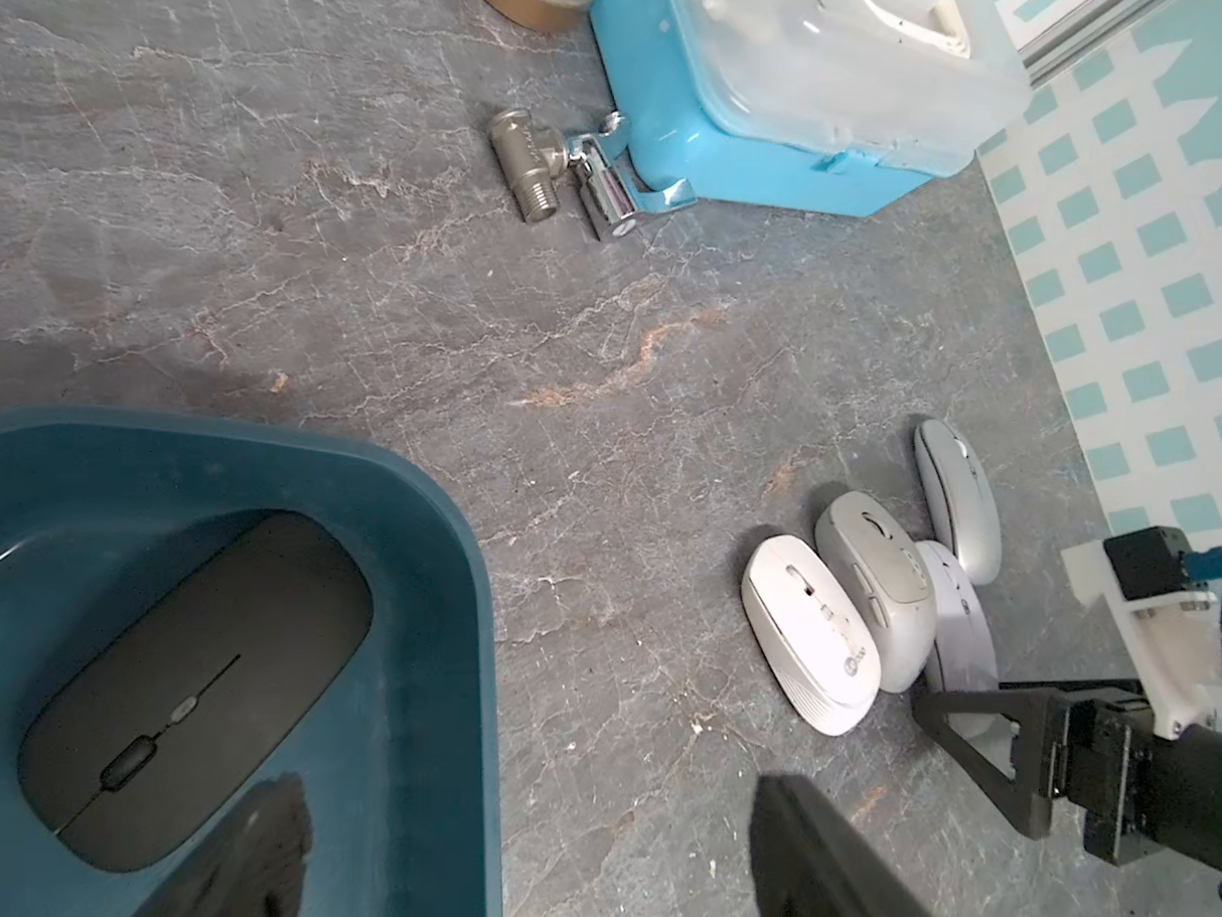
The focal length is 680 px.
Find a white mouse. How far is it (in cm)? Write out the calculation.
Position in the image: (806, 623)
Opposite edges: (767, 660), (854, 606)
Apparent size = sqrt((854 - 767)^2 + (660 - 606)^2) = 102 px
Actual size ≈ 5.6 cm
Distance = focal length * actual size / apparent size = 680 * 5.6 / 102 = 37.3 cm
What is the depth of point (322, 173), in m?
0.314
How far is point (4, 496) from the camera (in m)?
0.193
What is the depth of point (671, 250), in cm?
41.8
